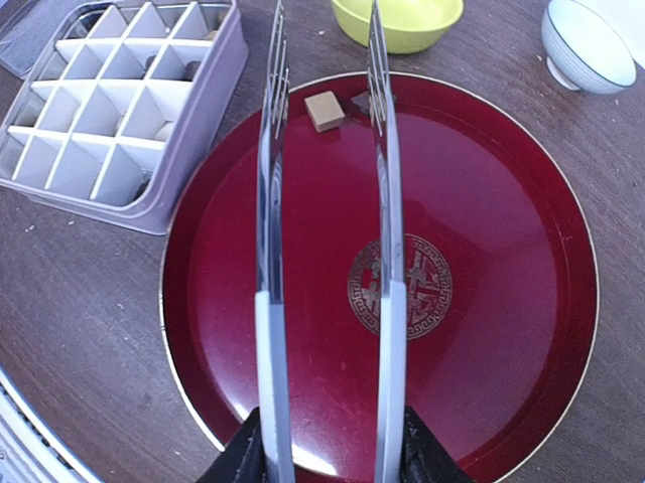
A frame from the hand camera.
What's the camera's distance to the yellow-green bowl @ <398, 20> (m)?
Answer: 0.259 meters.
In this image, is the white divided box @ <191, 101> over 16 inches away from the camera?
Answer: No.
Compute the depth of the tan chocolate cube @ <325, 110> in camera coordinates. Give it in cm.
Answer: Depth: 22.4 centimeters.
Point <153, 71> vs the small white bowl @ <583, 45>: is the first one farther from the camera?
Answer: No.
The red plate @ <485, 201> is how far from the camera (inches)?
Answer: Around 9.1 inches.
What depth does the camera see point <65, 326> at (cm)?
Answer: Somewhere near 20.5 centimeters.
